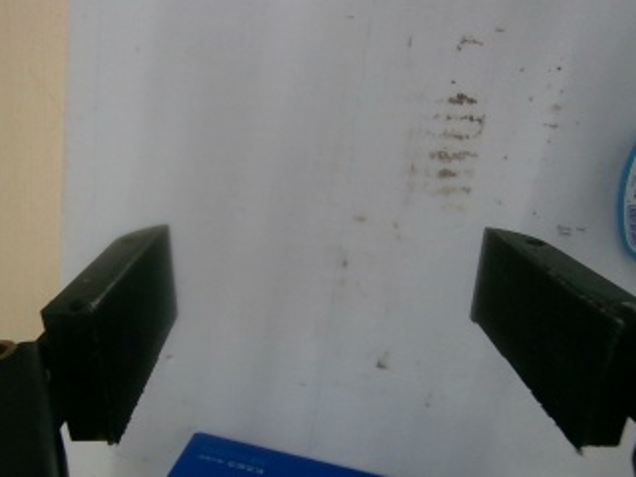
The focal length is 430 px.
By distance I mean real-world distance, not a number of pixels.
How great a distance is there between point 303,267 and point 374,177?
0.076 m

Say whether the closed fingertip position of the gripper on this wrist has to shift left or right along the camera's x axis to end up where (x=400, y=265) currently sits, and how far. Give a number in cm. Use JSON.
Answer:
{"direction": "right", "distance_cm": 5.4}

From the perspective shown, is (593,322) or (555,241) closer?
(593,322)

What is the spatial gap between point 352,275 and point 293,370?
3.25 inches

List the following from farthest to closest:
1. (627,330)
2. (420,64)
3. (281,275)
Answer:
(281,275) → (420,64) → (627,330)

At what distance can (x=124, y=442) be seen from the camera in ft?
1.085

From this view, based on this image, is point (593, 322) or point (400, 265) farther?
point (400, 265)

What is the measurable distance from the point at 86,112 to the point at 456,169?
0.253 metres

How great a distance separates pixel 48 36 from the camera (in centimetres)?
30.6

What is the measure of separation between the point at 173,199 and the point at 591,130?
0.267 metres

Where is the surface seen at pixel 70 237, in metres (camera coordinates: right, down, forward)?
(-0.184, -0.001, 0.306)

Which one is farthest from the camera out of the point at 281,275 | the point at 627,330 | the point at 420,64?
the point at 281,275

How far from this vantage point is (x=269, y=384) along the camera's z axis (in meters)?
0.312

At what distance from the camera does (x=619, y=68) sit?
263 millimetres

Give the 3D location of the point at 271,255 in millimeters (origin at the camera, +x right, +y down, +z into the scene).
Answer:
(-33, 12, 296)

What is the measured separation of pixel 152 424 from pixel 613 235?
1.135ft

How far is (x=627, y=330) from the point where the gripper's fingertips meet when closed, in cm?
6.5

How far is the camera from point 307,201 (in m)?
0.288

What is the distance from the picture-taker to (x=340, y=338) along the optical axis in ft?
0.991

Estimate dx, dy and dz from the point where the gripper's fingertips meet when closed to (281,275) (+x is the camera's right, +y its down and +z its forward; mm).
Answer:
(-26, 18, 184)

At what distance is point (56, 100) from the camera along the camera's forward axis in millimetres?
312

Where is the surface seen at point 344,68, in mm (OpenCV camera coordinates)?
(16, -107, 273)

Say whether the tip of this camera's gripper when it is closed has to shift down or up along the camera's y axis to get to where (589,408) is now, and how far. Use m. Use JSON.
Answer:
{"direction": "down", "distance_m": 0.020}

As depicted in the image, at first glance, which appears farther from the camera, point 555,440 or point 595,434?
point 555,440

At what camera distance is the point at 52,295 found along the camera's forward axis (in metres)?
0.336

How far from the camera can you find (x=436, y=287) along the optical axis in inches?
11.46

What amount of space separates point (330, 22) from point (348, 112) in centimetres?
5.6
